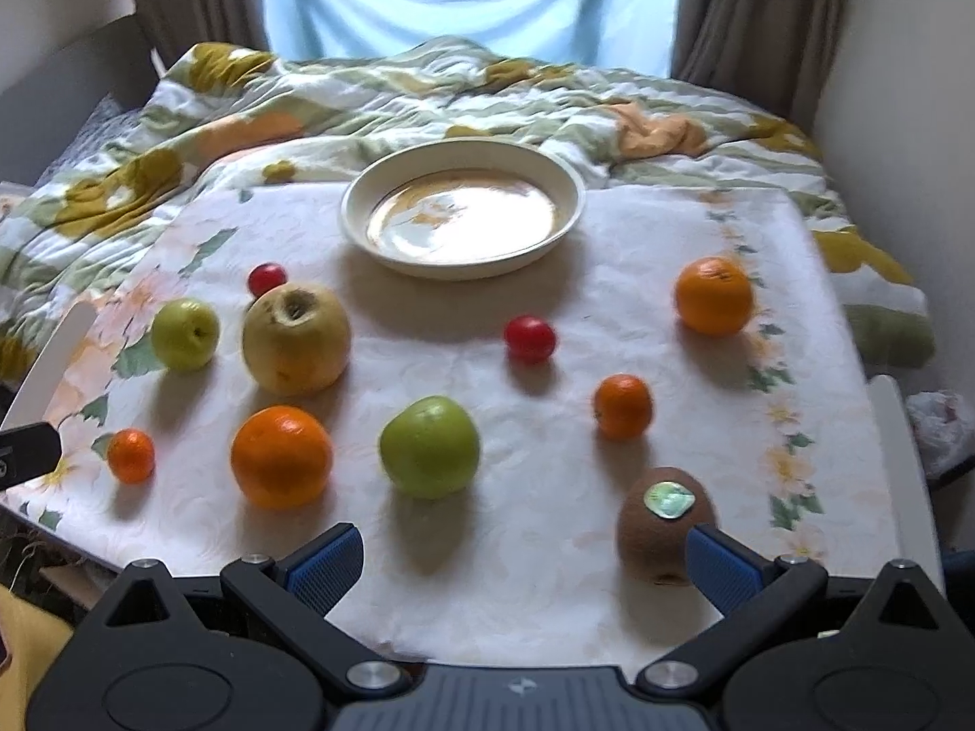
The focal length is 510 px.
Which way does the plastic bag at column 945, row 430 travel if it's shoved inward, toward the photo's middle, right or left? left
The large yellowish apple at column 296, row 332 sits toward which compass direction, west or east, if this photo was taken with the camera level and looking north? west
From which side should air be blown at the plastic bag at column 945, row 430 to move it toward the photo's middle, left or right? right
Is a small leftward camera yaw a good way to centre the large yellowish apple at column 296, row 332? yes
